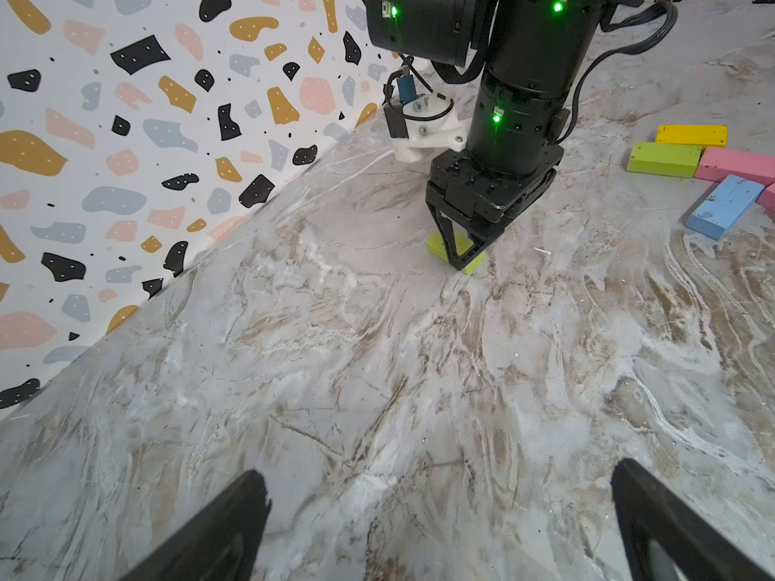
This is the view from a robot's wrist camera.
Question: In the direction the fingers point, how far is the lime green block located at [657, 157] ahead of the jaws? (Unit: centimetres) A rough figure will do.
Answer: Approximately 31 cm.

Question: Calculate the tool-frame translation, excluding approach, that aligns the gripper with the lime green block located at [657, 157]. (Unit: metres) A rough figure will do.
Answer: Go 0.24 m to the right and 0.05 m up.

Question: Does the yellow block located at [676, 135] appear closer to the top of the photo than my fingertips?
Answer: Yes.

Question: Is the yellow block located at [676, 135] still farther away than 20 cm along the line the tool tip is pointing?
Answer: yes

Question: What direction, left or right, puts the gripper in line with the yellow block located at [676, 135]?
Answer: Looks like right.

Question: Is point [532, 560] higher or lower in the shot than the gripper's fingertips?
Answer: In the shot, point [532, 560] appears lower than the gripper's fingertips.

